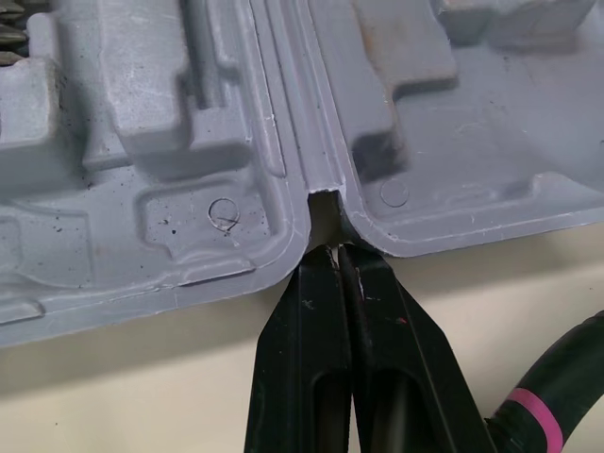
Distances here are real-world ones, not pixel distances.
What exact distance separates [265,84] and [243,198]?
30 mm

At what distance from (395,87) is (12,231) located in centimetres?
11.1

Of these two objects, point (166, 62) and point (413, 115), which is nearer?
point (166, 62)

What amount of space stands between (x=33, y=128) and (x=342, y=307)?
8.1cm

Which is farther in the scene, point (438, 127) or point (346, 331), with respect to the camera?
point (438, 127)

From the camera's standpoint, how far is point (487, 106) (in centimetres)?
11.9

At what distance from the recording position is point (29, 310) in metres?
0.072

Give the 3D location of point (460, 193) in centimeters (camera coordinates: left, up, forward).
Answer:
(-4.5, 0.9, 10.8)

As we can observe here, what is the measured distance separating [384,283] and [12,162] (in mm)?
90

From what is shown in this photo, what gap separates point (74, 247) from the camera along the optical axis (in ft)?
0.310

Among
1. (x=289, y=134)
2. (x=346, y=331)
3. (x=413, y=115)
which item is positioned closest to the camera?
(x=346, y=331)

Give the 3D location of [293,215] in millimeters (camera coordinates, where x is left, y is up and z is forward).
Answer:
(3, 2, 83)

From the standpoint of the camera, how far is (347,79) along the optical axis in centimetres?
9.5

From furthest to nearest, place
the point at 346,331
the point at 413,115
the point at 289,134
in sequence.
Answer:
the point at 413,115
the point at 289,134
the point at 346,331

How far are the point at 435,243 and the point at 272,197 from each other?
0.039 m

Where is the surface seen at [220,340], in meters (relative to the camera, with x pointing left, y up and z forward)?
(0.022, -0.030, 0.095)

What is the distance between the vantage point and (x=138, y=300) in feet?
0.250

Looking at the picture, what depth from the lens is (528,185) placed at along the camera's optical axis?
4.04 inches

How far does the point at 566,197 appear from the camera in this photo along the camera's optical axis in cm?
9.7

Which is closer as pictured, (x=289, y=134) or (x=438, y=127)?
(x=289, y=134)

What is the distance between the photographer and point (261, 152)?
0.290 ft

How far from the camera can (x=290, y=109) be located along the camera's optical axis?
0.090m

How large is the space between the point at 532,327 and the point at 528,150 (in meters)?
0.055
